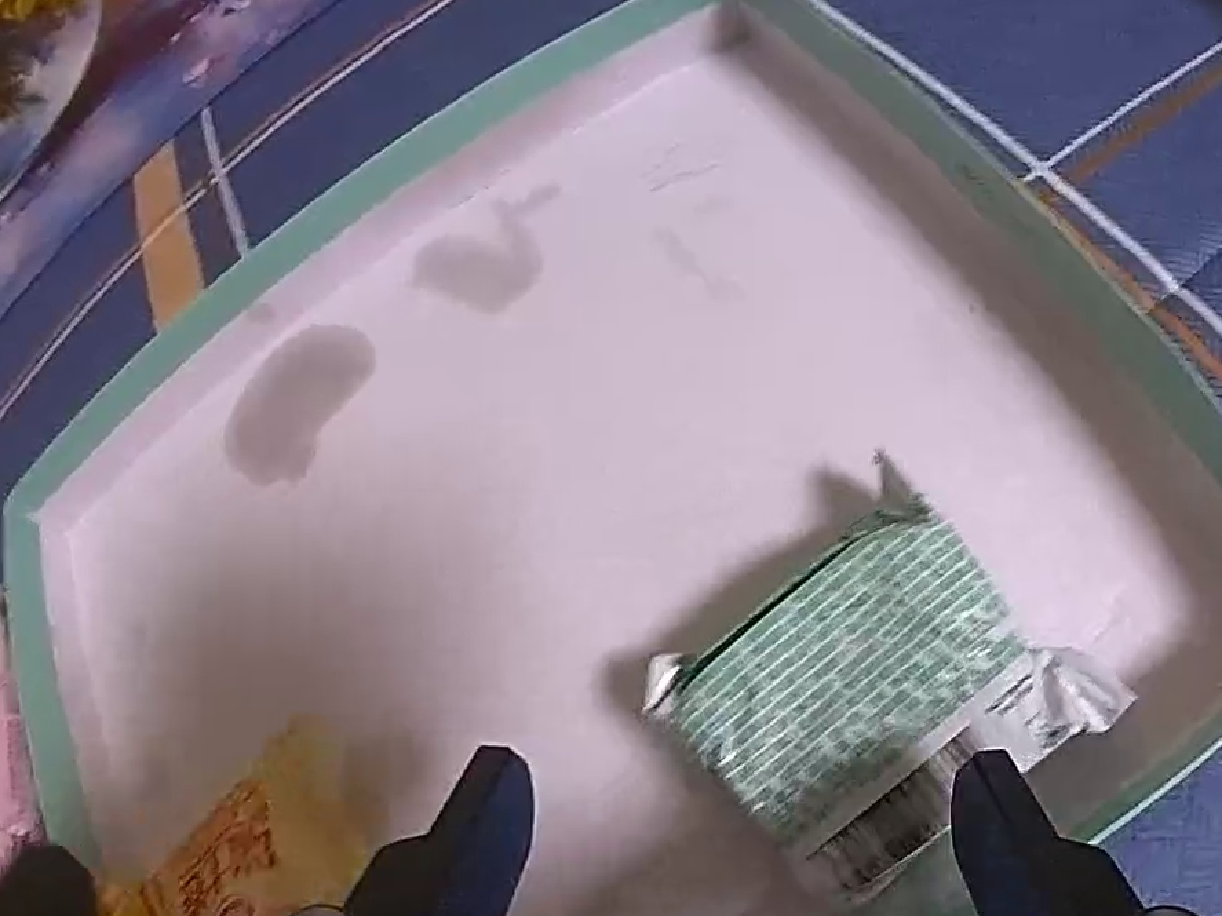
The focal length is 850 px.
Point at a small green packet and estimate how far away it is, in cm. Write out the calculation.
Pixel: (845, 701)
Endpoints: (751, 814), (996, 586)
Apparent span = √((996 − 751)² + (814 − 586)²) = 335 px
Physical span ≈ 5.8 cm
Depth = focal length × physical span ÷ apparent span = 850 × 5.8 ÷ 335 = 14.7 cm
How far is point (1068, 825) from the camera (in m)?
0.152
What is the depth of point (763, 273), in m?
0.202
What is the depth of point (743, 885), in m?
0.163
